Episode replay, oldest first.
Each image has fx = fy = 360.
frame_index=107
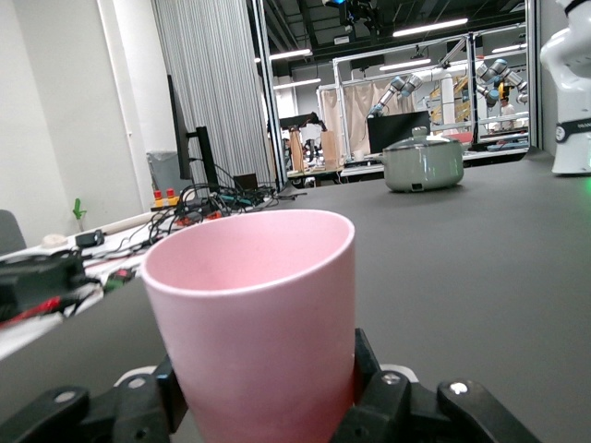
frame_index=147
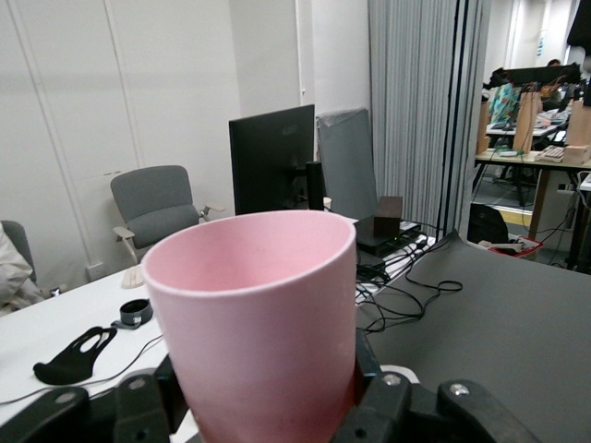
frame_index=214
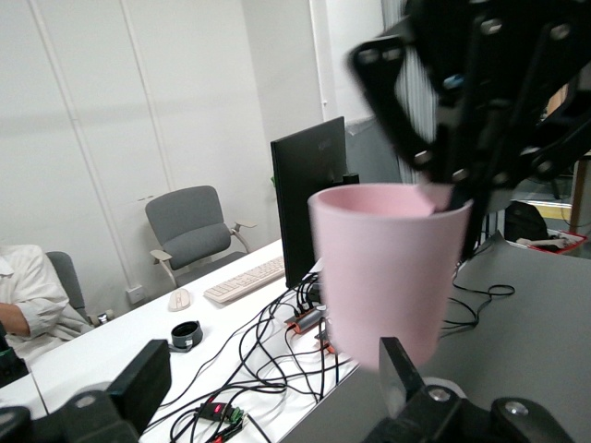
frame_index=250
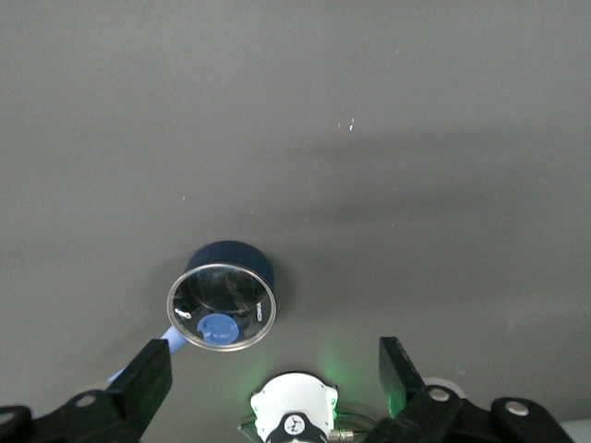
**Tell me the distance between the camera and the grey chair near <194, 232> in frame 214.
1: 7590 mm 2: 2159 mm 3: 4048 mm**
2

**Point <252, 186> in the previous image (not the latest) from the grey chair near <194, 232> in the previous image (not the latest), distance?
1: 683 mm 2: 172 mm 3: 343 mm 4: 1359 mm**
1

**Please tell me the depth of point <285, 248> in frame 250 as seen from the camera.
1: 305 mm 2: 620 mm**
2

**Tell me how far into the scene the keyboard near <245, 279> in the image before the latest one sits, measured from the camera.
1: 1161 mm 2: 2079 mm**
1

